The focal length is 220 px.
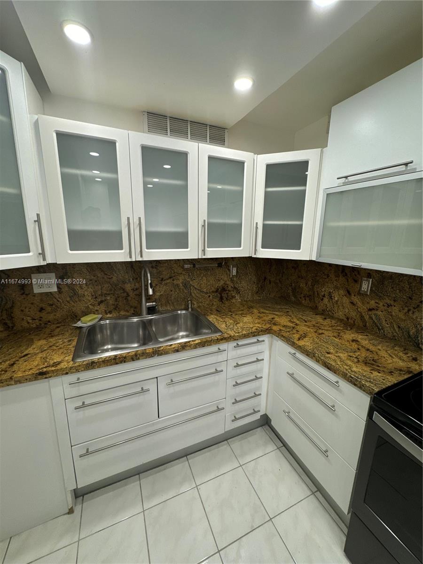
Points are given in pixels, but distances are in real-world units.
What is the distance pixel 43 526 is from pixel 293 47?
2683 mm

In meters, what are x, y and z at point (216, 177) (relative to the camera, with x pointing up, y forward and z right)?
(0.76, 1.58, 0.04)

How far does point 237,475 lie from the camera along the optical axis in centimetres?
143

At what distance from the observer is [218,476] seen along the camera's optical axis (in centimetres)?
142

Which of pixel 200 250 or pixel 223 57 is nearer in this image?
pixel 223 57

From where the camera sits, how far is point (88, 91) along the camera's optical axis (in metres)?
1.32

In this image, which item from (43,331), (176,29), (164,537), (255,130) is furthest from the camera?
(255,130)

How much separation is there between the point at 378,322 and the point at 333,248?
1.99ft

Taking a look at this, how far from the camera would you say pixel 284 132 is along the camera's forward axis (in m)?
2.07

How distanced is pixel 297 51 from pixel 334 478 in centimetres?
212

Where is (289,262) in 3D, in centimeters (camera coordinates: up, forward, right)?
(19, 222, 79)

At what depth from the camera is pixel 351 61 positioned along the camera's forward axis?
121 cm

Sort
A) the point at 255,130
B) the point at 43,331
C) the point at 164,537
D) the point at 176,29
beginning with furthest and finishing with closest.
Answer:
1. the point at 255,130
2. the point at 43,331
3. the point at 164,537
4. the point at 176,29

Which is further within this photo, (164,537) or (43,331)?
(43,331)

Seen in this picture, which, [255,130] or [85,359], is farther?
[255,130]

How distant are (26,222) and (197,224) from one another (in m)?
0.96

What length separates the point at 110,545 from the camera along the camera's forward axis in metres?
1.10

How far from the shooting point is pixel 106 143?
1.29 metres

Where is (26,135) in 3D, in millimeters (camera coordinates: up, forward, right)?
(723, 1080, -916)

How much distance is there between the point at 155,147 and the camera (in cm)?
138

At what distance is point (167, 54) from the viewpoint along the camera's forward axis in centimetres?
101

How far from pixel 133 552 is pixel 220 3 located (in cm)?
238

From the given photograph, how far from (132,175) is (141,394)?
1.32 m
